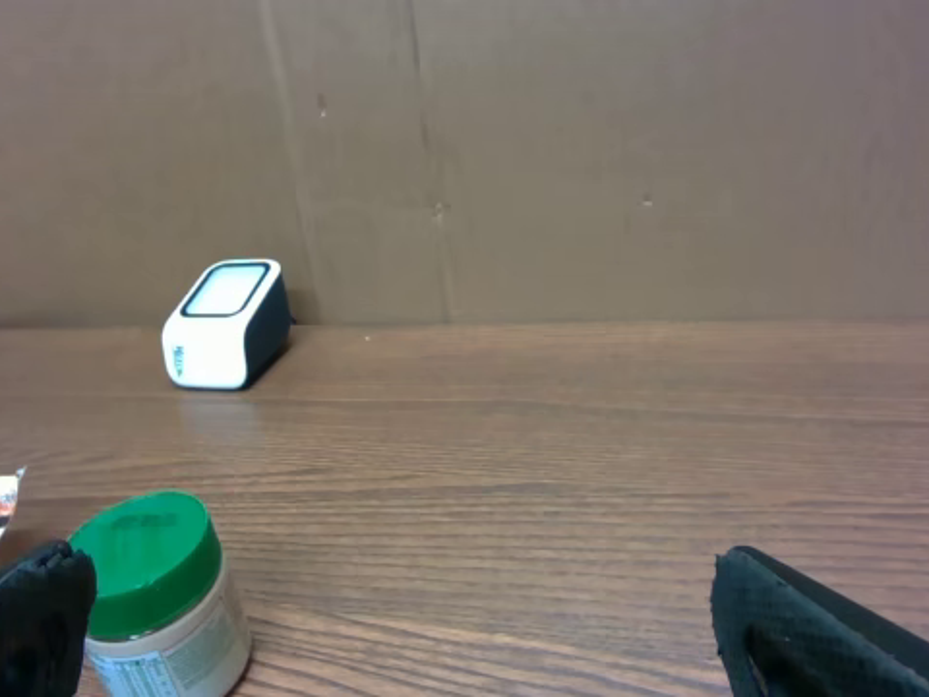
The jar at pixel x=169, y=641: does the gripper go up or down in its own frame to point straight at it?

down

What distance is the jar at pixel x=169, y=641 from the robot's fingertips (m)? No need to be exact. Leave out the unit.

0.21

